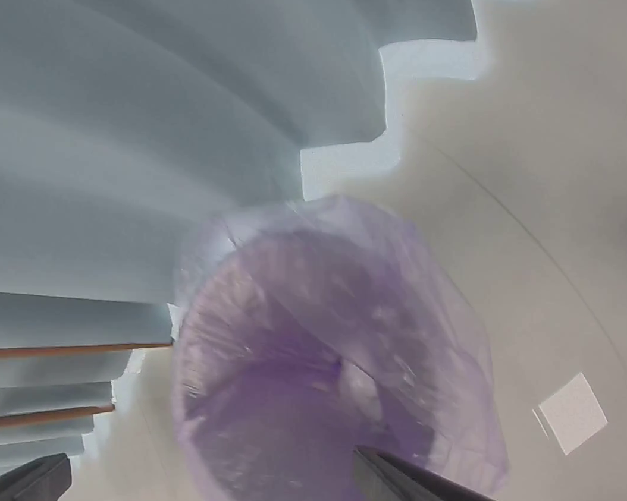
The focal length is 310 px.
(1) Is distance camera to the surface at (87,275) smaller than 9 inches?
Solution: no
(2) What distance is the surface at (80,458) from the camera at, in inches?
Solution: 26.9 inches
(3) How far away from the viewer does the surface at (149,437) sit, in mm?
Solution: 570 millimeters
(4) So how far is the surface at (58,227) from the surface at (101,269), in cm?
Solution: 8.1 centimeters
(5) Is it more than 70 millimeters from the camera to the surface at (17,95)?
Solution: yes
